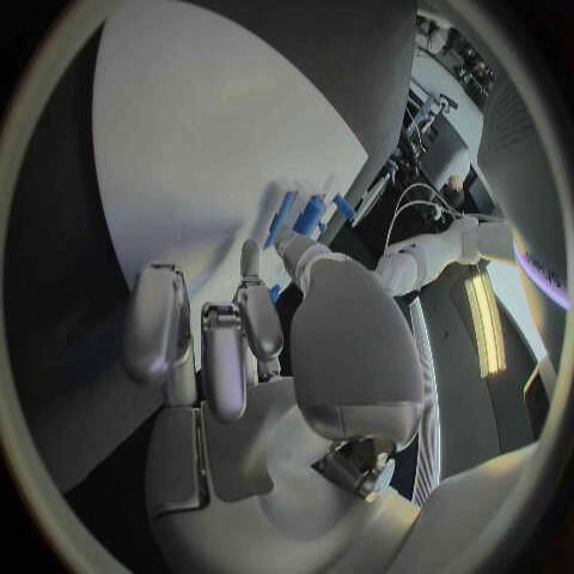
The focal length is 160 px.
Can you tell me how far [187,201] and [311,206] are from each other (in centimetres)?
11.4

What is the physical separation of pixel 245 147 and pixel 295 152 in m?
0.050

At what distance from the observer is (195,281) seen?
118 mm

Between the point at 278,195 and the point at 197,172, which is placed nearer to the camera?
the point at 197,172

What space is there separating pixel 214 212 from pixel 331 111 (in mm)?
115

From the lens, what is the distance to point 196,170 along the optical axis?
63 mm

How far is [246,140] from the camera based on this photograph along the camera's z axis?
0.072 m

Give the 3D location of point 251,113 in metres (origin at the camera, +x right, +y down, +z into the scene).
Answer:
(-0.016, -0.070, 0.062)

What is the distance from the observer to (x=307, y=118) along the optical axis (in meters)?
0.090

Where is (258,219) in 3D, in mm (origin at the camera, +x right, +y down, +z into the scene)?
(-21, -47, 134)

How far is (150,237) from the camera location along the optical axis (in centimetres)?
6.4

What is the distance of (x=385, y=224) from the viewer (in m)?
2.281

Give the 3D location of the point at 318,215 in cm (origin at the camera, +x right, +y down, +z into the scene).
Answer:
(3.7, -5.9, 15.7)

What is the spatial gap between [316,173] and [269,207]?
0.218ft

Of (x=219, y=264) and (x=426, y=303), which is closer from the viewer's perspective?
(x=219, y=264)

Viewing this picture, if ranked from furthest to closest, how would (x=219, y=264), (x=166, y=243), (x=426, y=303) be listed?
(x=426, y=303) > (x=219, y=264) > (x=166, y=243)

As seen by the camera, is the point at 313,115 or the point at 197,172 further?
the point at 313,115

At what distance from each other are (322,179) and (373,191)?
5.472ft

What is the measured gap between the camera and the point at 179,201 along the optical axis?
2.63 inches

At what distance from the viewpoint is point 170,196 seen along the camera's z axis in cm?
6.1

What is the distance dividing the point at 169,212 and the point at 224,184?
0.034m

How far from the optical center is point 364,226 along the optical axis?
2.390m

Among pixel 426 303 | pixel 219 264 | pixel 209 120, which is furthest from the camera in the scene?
pixel 426 303
